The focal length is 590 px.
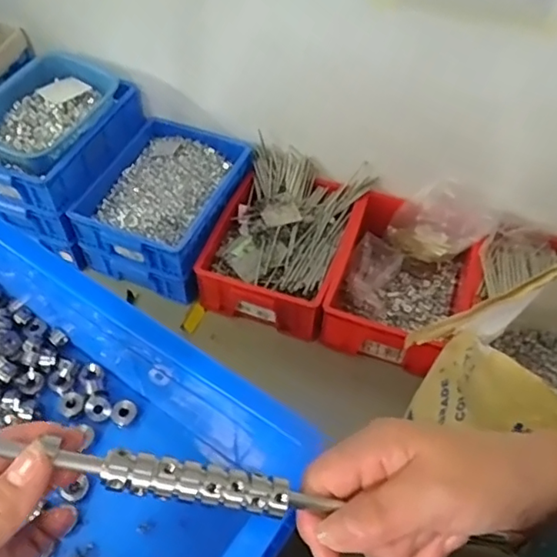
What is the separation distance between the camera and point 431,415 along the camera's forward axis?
100.5 cm

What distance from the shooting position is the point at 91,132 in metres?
1.49

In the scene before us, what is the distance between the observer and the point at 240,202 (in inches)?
60.58

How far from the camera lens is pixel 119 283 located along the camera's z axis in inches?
59.71

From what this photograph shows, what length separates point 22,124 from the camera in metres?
1.48

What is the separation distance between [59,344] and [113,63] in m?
1.42

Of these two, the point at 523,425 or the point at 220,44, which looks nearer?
the point at 523,425

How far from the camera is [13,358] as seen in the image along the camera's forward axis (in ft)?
1.54

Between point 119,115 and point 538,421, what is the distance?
1352mm

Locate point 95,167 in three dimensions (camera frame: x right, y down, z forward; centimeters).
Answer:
(-48.1, -29.2, 154.4)

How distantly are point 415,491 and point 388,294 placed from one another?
1.25 meters

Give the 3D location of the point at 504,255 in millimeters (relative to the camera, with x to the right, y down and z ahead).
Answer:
(534, -53, 1406)

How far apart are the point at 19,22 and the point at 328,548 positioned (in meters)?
1.79

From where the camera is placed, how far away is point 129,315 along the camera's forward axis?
39.5cm

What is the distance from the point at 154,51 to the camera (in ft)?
5.28

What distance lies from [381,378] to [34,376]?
1010 mm

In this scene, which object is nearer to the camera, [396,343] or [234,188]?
[396,343]

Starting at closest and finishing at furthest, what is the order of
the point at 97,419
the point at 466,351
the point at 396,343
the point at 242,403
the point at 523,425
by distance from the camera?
the point at 242,403 → the point at 97,419 → the point at 523,425 → the point at 466,351 → the point at 396,343

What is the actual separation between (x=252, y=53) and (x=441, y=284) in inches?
30.63

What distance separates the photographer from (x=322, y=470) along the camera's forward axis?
295 millimetres

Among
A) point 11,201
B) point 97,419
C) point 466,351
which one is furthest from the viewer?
point 11,201

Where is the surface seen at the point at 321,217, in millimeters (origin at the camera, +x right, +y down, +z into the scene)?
(111, -158, 1537)

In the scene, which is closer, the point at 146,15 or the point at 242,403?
the point at 242,403
